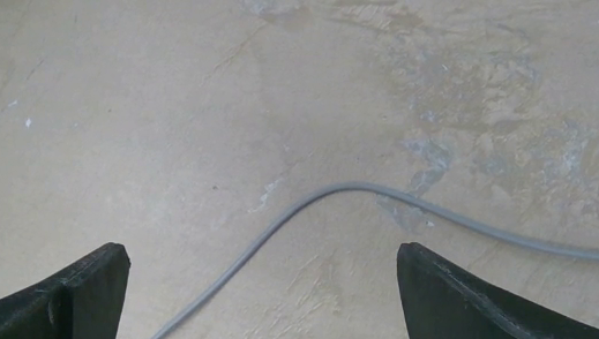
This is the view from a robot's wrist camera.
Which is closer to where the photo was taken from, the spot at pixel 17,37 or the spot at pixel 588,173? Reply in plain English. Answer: Looks like the spot at pixel 588,173.
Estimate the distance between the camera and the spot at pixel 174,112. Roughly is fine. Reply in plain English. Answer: The spot at pixel 174,112 sits about 342 mm away.
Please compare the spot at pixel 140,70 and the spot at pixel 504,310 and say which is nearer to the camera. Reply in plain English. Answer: The closer one is the spot at pixel 504,310.
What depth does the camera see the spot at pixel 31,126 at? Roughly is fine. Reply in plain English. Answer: Roughly 354 mm from the viewpoint.
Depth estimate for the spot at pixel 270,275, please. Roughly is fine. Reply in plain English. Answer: Its depth is about 306 mm.
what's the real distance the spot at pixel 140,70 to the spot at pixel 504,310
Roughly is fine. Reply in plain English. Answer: roughly 316 mm
